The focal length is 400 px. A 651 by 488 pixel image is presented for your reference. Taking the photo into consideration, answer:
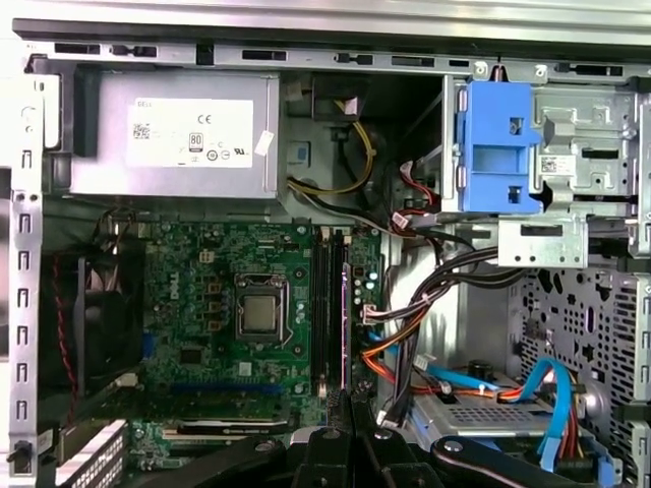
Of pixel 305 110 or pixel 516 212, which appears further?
pixel 305 110

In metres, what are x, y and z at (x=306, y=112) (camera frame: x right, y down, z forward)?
(-0.017, -0.136, 0.398)

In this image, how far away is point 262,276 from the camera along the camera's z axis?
394 millimetres

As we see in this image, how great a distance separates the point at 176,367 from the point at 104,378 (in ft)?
0.384

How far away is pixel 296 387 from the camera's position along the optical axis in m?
0.398

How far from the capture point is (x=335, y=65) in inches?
9.74

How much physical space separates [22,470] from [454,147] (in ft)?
1.073

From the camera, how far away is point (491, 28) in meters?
0.245

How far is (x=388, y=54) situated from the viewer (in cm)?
24.9

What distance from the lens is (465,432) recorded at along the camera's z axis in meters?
0.279

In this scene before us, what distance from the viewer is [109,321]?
290 millimetres

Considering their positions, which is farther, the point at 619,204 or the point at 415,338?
the point at 415,338

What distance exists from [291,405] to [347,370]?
71 millimetres

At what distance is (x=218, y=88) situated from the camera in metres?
0.253

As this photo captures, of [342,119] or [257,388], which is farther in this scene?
[257,388]

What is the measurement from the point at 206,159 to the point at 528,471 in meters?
0.230

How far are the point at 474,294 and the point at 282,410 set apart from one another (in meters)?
0.229

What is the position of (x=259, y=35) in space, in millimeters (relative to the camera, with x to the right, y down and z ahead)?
(-39, -129, 240)

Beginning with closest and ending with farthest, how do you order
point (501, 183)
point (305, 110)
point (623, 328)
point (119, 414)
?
point (501, 183) → point (623, 328) → point (119, 414) → point (305, 110)

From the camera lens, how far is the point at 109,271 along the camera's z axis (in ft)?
0.971

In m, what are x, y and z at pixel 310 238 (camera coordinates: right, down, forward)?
(-0.013, -0.011, 0.399)

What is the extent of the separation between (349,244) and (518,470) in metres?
0.305

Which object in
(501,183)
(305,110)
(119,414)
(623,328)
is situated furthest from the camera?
(305,110)
